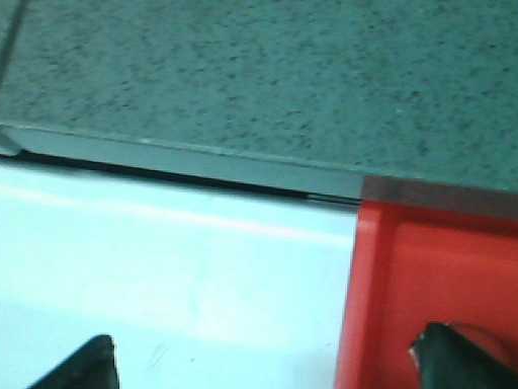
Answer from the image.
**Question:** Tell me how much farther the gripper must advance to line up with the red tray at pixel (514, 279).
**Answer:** 0.182 metres.

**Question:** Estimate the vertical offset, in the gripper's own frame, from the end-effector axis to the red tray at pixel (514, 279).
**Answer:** Down: 0.065 metres.

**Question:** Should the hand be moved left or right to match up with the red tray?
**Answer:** Right.

